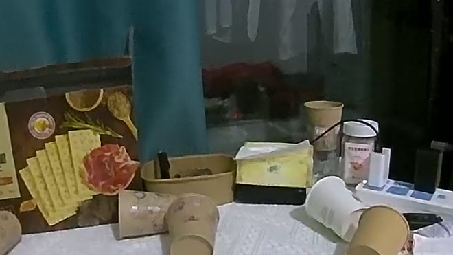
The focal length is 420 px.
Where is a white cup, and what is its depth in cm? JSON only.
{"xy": [331, 203], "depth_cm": 57.1}
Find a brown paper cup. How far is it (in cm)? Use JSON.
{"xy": [380, 238], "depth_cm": 46.1}
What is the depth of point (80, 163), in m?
0.625
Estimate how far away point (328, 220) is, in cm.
57.3
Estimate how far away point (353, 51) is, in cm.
134.8
